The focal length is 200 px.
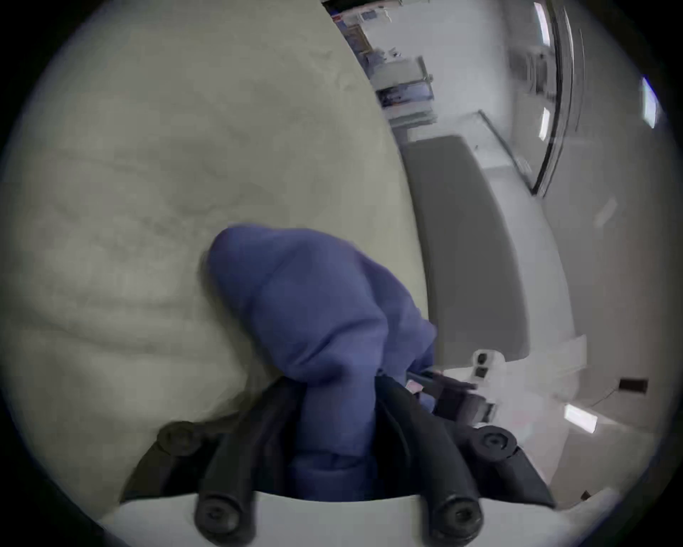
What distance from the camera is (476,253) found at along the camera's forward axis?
823mm

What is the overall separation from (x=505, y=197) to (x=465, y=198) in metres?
8.001

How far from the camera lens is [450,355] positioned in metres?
0.755

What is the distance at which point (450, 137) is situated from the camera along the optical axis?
1.079 metres

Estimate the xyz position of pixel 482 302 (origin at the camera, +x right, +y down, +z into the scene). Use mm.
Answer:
(626, 126, 749)

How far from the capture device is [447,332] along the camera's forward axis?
2.597 ft

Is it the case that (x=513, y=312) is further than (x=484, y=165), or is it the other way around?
(x=484, y=165)

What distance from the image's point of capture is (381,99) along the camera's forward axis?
18.121 feet

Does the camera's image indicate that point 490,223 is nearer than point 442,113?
Yes

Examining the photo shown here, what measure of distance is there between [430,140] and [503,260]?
3.212 feet

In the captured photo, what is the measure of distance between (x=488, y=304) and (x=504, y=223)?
0.441m

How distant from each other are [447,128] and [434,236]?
8.012 metres

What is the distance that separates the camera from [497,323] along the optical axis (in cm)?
69.0

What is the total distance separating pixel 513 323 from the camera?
2.145 ft

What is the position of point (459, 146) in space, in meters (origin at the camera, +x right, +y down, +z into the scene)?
(0.791, -0.853, 1.025)

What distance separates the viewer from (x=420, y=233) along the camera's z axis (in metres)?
1.005

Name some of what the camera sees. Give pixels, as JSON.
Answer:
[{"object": "shirt", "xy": [318, 314]}]
